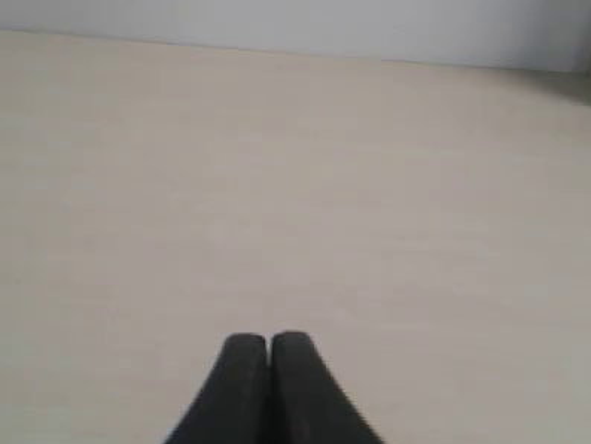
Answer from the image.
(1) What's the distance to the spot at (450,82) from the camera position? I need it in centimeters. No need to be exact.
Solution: roughly 65 cm
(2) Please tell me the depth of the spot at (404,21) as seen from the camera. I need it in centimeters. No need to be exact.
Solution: roughly 66 cm
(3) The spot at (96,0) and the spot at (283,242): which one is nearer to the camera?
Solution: the spot at (283,242)
